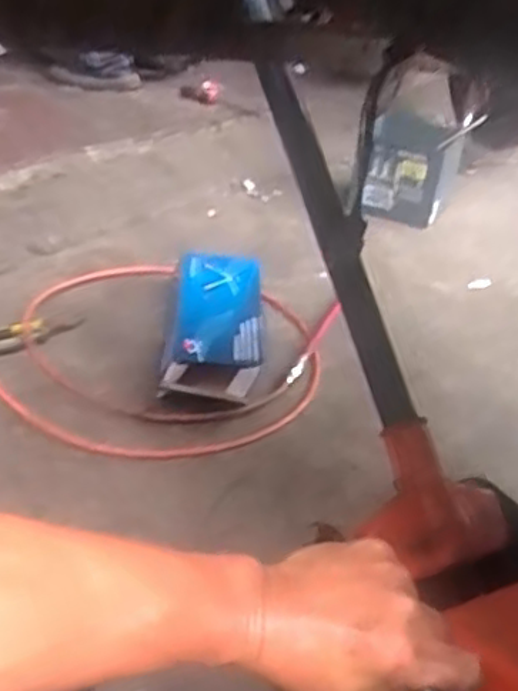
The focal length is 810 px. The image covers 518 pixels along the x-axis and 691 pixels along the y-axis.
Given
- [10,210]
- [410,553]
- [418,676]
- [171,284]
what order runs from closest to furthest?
[418,676] → [410,553] → [171,284] → [10,210]

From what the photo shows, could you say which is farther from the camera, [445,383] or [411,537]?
[445,383]

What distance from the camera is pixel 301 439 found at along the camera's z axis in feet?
3.46

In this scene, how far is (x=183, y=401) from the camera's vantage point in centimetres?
107.5

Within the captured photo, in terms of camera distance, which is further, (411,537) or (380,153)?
(380,153)

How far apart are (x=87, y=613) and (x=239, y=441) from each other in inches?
29.46

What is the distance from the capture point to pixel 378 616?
0.35 metres

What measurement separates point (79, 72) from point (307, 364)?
4.651 ft

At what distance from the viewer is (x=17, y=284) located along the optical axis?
140.0 centimetres

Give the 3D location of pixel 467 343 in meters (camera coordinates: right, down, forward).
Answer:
(0.327, 0.002, 1.327)

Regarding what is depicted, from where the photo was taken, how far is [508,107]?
202.1cm

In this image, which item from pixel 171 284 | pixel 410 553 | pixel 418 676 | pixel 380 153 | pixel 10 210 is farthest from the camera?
pixel 380 153

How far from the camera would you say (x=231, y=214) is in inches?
65.70

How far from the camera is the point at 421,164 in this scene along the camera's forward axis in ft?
5.44

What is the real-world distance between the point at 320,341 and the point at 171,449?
0.33m

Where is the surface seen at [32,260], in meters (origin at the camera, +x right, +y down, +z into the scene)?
(-0.390, -0.141, 1.424)

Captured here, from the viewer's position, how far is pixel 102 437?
1035 millimetres

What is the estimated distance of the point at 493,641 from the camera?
590 mm

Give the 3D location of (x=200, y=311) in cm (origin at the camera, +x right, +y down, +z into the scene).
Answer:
(-8.6, -4.5, 119.9)

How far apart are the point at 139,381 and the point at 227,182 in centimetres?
77.1

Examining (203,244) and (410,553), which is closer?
(410,553)

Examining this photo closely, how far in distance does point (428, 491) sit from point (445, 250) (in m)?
1.03

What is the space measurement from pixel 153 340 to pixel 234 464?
265mm
